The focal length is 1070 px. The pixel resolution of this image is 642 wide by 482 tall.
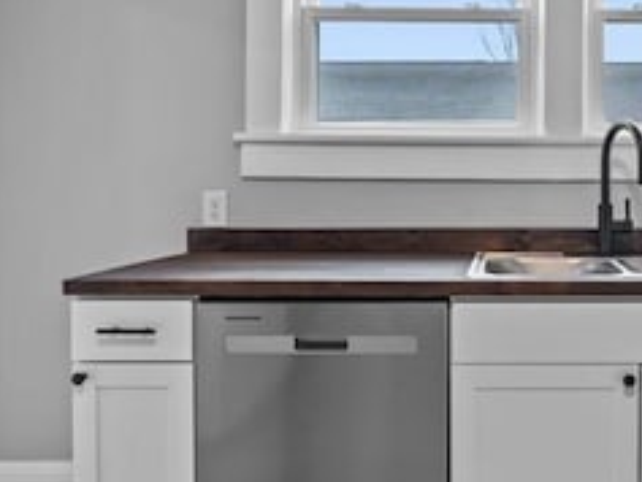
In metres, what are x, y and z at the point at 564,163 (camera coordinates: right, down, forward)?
(0.76, -0.24, 3.26)

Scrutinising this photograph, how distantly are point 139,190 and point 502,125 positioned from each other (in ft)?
3.81

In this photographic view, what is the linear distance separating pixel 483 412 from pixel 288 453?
0.46m

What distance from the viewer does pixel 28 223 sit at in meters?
3.59

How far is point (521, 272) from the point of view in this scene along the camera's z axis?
304 cm

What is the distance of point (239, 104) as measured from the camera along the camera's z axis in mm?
3452

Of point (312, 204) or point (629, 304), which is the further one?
point (312, 204)

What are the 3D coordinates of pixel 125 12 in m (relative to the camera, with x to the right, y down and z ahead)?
(-0.60, -0.72, 3.50)

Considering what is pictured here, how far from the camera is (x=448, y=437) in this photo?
250cm

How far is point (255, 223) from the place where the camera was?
3.45 metres

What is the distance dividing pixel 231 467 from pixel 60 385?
1.18m

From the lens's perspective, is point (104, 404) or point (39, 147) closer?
point (104, 404)

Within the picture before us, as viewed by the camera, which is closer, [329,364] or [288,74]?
[329,364]

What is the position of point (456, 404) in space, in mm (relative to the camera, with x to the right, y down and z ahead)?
(318, 382, 2498)

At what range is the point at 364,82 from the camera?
3438 mm

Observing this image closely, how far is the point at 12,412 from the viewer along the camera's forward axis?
3.64 meters

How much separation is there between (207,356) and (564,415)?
85 cm

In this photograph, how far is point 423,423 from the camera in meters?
2.50

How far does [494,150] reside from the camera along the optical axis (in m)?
3.29

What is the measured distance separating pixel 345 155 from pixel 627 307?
3.95 ft

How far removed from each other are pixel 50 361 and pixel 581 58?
193 centimetres
